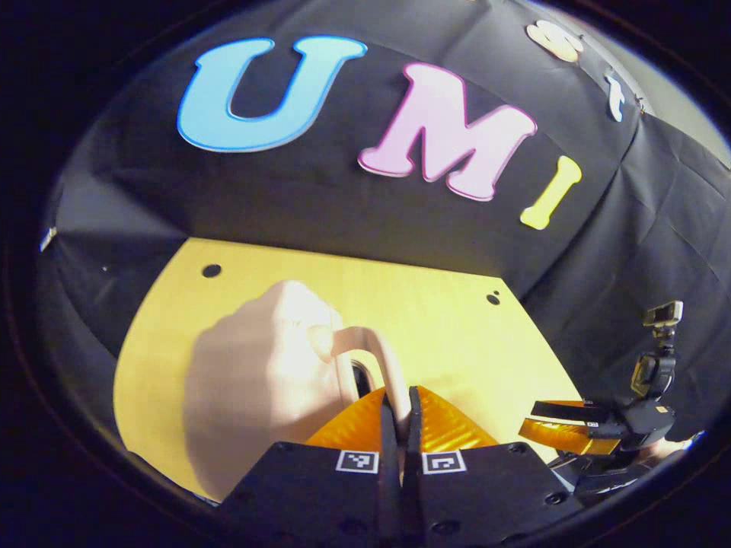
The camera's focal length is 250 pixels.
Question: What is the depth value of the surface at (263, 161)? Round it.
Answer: 42 cm

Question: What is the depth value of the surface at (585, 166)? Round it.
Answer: 45 cm

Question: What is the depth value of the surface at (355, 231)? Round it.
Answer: 59 cm

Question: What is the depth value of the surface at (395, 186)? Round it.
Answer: 50 cm

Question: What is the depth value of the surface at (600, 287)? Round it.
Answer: 65 cm

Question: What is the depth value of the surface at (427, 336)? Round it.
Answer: 57 cm

